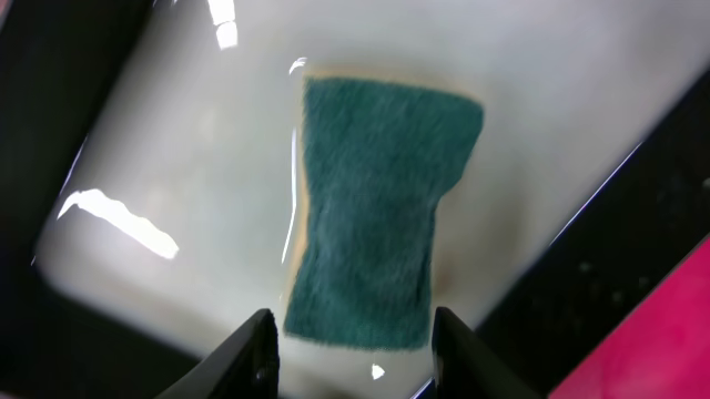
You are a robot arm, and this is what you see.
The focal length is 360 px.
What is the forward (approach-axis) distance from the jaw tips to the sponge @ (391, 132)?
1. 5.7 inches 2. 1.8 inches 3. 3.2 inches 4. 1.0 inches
4. 1.0 inches

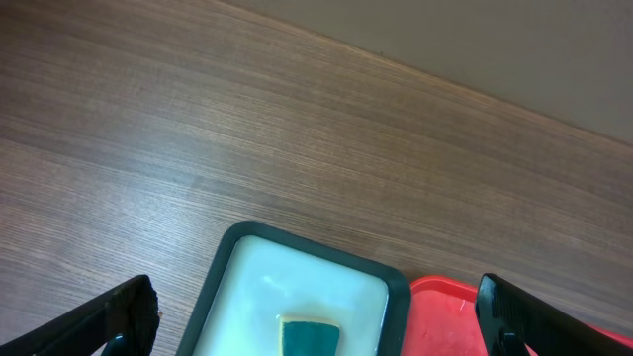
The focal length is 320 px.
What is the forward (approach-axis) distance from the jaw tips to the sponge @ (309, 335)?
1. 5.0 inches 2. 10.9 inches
1. 5.0 inches

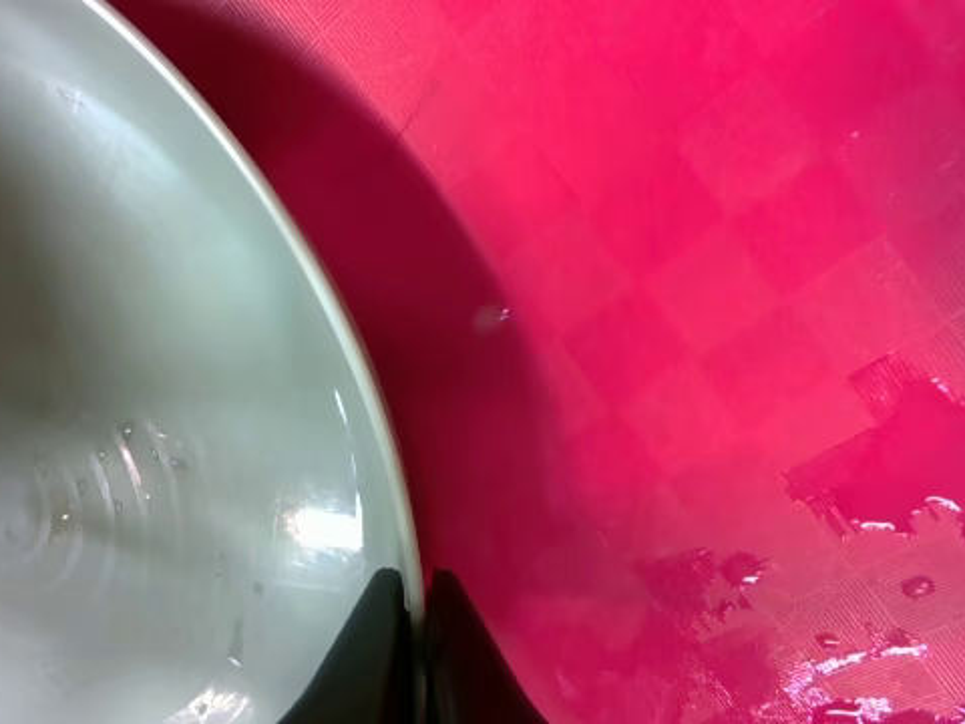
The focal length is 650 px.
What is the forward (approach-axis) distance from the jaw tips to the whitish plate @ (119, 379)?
0.8 inches

